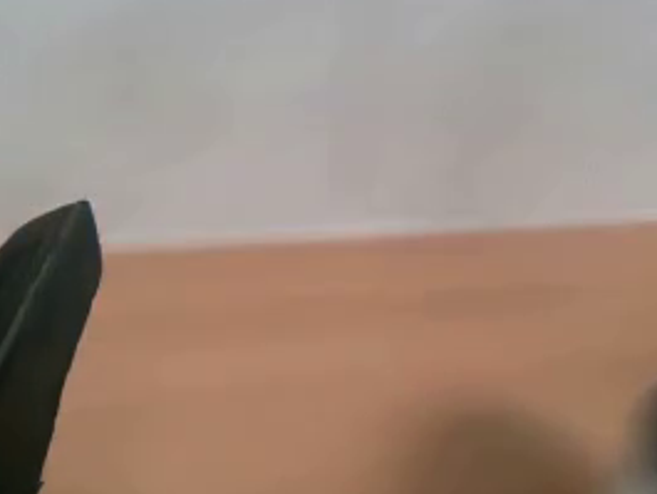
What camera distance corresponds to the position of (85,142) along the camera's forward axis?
30.14 inches

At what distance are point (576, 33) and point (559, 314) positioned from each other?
0.883 ft

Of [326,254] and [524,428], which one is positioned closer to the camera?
[524,428]

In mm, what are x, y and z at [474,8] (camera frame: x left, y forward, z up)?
(-135, 738, 218)

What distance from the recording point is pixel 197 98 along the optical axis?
75.2cm

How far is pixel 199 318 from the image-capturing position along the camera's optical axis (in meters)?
0.713

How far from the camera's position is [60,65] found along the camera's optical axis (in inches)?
28.12

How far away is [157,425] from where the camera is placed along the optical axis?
0.613m

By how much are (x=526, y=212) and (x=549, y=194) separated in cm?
3.1

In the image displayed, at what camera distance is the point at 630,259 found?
0.832 meters

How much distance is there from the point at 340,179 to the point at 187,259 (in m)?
0.178

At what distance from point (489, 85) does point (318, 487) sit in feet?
1.407

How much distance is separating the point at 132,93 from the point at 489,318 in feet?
1.267

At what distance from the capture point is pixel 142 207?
81.9cm

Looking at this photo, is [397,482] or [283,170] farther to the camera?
[283,170]

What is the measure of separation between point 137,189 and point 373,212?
0.245 m

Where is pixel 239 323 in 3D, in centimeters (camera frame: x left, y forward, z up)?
(7.7, 71.0, -6.7)

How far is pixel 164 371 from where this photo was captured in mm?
659

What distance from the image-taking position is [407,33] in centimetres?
74.4

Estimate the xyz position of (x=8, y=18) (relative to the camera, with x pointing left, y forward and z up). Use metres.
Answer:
(0.267, 0.682, 0.192)

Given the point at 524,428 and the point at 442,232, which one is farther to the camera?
the point at 442,232
